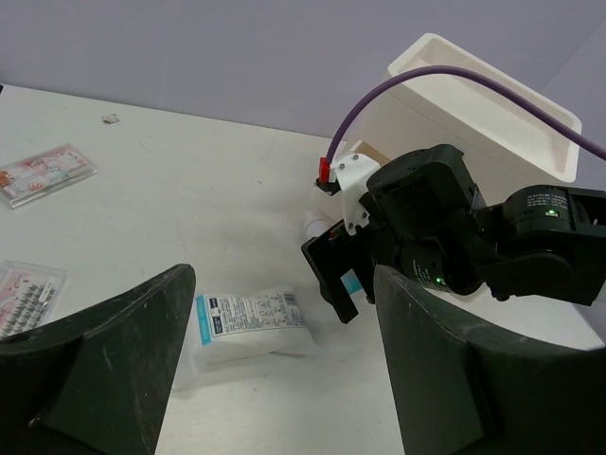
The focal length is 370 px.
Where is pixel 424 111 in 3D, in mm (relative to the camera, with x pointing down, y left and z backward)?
(-152, -164, -472)

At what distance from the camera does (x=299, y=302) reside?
500 millimetres

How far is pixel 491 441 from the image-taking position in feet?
0.211

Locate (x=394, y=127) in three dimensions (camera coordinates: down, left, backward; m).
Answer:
(-0.140, -0.133, -0.502)

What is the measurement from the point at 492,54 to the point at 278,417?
2.573 feet

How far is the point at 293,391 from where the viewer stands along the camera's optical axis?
0.416 m

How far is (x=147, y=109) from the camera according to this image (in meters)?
0.662

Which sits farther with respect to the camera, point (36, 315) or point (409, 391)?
point (36, 315)

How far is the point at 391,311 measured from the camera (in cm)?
12.3

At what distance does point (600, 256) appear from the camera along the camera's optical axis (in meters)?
0.231

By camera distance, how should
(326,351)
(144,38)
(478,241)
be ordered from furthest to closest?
(144,38), (326,351), (478,241)

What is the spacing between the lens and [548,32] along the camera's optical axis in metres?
0.739

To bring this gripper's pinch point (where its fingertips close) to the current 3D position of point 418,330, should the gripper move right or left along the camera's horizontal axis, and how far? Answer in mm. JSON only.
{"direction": "right", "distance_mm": 37}

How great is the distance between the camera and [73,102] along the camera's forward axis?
0.606 metres

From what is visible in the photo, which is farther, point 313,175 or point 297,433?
point 313,175

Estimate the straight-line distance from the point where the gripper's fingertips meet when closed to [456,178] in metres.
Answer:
0.175

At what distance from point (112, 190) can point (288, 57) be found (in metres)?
0.378

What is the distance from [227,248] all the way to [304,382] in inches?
8.03

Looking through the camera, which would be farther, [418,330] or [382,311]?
[382,311]

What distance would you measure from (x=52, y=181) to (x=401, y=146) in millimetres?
469

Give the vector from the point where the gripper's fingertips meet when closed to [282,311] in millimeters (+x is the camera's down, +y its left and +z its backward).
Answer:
(76, 10, -280)

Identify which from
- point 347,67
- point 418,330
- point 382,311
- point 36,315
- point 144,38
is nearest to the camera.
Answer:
point 418,330

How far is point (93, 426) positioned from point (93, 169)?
52.5cm

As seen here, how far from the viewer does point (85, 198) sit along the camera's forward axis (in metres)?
0.491

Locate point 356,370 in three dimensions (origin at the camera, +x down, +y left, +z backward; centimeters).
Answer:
(17.3, -7.6, -46.2)

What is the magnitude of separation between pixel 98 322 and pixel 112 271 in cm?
38.9

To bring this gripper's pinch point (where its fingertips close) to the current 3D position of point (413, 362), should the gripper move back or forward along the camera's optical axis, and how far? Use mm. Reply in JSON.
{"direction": "back", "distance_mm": 50}
